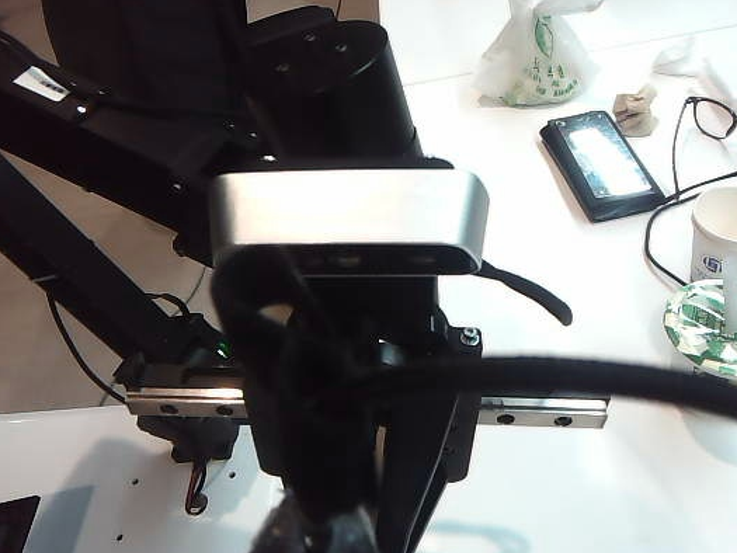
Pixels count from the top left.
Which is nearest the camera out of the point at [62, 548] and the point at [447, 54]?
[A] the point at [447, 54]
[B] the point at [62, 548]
[B]
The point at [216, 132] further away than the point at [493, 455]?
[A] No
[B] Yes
[A]
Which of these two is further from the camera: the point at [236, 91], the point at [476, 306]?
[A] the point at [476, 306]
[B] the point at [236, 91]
[B]
